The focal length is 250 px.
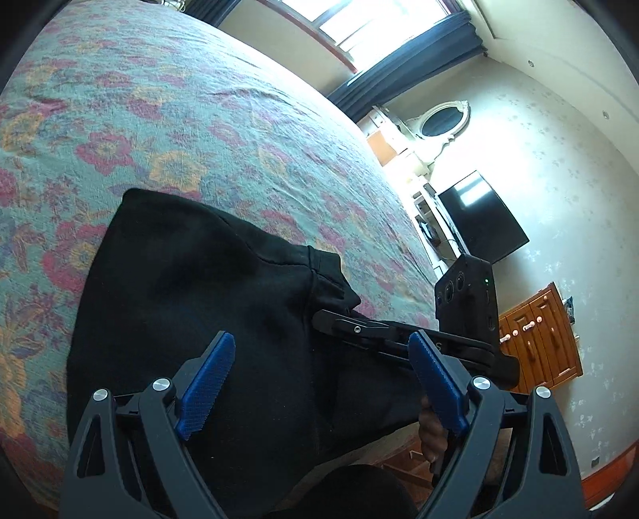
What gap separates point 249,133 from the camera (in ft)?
1.327

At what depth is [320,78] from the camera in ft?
8.094

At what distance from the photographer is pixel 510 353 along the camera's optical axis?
1.142 m

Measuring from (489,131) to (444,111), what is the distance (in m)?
0.751

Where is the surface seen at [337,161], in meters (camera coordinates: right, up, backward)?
(0.052, 0.317, -0.699)

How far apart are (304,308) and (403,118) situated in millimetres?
3496

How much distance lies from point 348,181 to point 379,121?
2525mm

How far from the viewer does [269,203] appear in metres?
0.336

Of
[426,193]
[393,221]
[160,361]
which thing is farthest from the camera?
[426,193]

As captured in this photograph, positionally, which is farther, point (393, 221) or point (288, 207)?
point (393, 221)

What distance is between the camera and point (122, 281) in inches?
5.12

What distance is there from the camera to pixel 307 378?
204 millimetres

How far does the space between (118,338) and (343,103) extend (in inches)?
133.52

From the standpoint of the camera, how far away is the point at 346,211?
53.6cm

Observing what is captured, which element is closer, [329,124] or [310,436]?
[310,436]

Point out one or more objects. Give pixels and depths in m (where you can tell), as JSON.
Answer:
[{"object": "dark television", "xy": [483, 215], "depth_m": 1.660}, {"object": "black pants", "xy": [199, 300], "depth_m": 0.174}, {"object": "wooden cabinet", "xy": [543, 339]}, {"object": "window", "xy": [380, 24]}, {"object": "oval mirror", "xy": [443, 118]}, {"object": "bed", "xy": [199, 100], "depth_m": 0.335}]

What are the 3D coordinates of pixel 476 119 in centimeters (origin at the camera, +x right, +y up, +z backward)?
(182.1, 170.6, -203.0)

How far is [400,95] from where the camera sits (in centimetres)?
266.6
